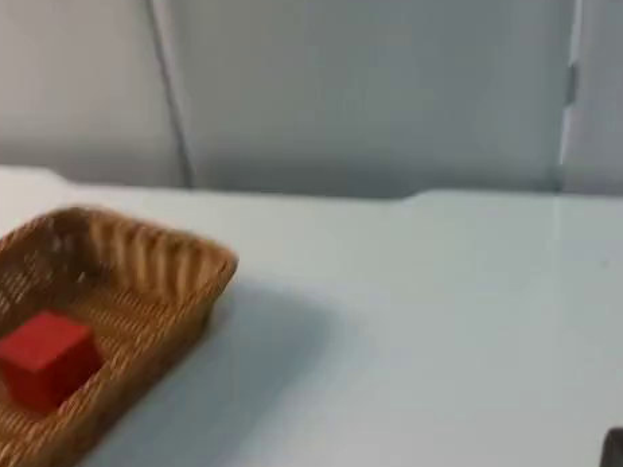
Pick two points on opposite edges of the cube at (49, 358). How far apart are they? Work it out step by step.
Actual size ≈ 7.0 cm
Edges: (7, 389), (89, 330)
Size in pixels = √((89 − 7)² + (389 − 330)²) = 101 px
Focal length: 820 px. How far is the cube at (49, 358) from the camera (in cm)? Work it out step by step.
Depth = focal length × actual size ÷ size in pixels = 820 × 7.0 ÷ 101 = 56.8 cm
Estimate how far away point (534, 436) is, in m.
0.579
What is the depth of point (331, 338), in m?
0.671
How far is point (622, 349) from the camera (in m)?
0.655
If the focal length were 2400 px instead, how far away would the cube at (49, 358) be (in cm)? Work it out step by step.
Depth = focal length × actual size ÷ size in pixels = 2400 × 7.0 ÷ 101 = 166.3 cm
